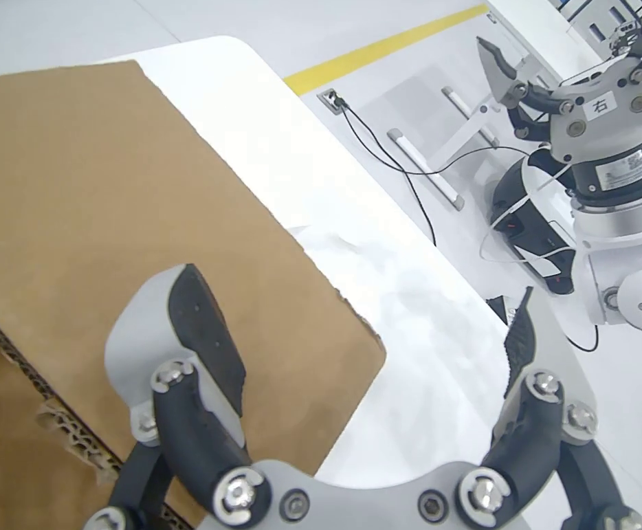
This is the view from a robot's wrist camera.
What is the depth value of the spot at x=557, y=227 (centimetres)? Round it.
130 centimetres

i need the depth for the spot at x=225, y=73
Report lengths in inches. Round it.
17 inches

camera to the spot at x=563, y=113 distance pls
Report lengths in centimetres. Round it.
21 centimetres

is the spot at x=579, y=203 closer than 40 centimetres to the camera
yep

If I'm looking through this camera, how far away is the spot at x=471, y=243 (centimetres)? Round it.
145 centimetres

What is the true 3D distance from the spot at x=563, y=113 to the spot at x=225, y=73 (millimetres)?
382 millimetres

